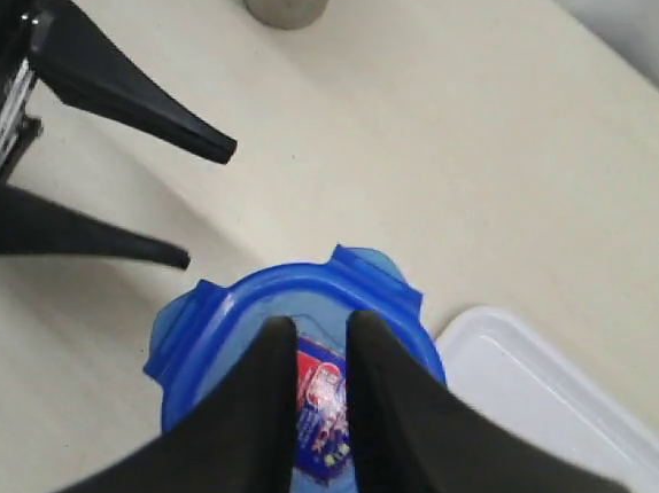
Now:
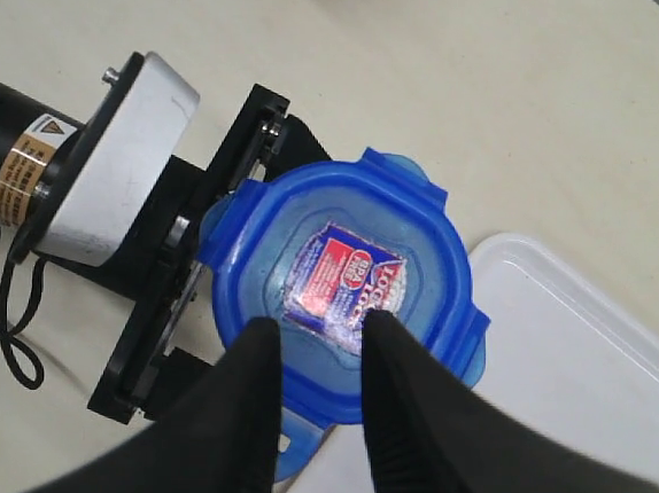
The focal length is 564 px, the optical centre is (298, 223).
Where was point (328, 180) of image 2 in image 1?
[295, 284]
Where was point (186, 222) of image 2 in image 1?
moved
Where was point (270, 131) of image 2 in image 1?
moved
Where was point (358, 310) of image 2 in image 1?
[325, 431]
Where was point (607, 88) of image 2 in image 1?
[584, 159]
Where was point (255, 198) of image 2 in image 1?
[213, 305]
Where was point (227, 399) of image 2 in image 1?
on the gripper
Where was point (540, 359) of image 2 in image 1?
hidden
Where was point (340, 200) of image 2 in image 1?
[307, 305]
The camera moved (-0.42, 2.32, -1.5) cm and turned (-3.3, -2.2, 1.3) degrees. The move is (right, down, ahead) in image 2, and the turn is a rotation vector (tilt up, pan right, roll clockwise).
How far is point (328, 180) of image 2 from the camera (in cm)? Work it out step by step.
Match in image 1: (295, 284)
Lens distortion: small
With the camera's turn undone = (295, 284) rotated by (3.3, 2.2, -1.3) degrees = (318, 251)
Shift in y = 251 − 180 = 71 px
Pixels from centre = 251 − 223 = 28 px
Depth = (focal length × move down − pixels from centre × move ahead) / shift = (564 × 2.32 − 28 × (-1.5)) / 71 = (1308.48 − (-42)) / 71 = 1350.48 / 71 = 19.0 cm
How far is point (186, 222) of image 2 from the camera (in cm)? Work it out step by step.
Match in image 1: it moved, so can't triangulate
Depth by eye ≈ 20.2 cm
